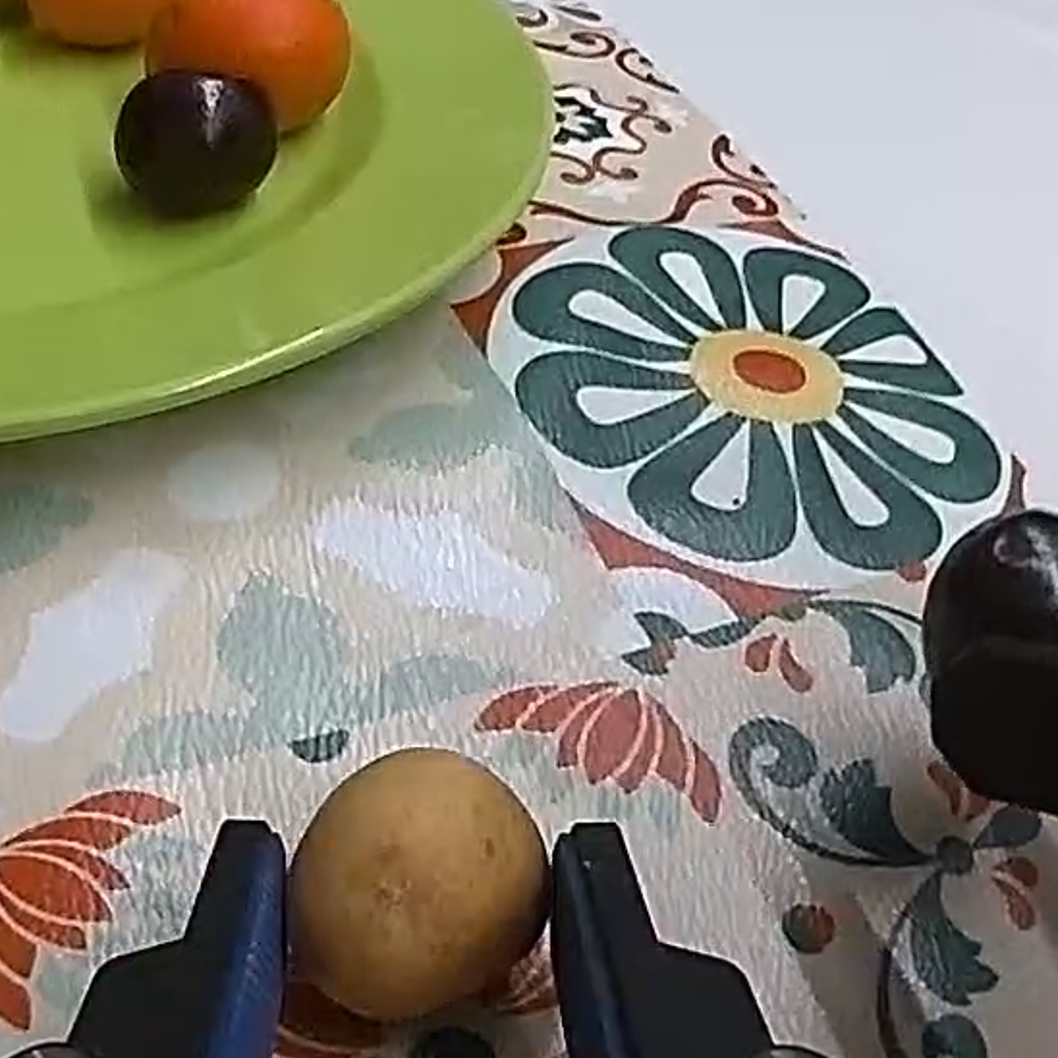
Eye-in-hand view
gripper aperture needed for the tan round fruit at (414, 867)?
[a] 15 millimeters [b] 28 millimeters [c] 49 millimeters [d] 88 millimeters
b

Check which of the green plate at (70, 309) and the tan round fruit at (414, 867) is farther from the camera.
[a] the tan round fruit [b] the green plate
b

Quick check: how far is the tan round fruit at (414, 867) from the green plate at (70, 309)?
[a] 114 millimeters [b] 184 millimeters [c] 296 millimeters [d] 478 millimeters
a

